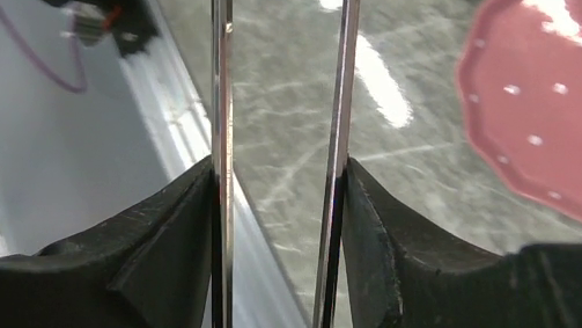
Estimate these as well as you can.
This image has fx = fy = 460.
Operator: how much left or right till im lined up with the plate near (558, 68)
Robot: Taken left-right from the claw, the plate near (558, 68) is located 19.7cm to the right.
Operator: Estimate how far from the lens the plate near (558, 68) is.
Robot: The camera sees the plate near (558, 68) at a depth of 33.1cm.
